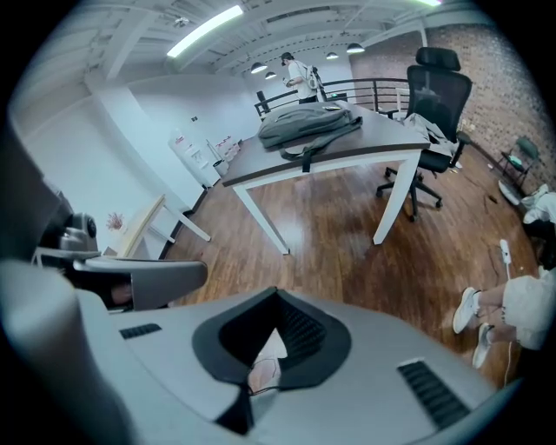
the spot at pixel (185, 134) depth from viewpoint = 204 cm
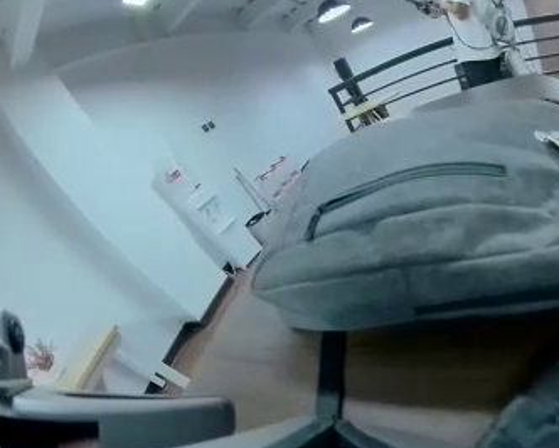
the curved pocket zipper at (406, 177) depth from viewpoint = 20 cm
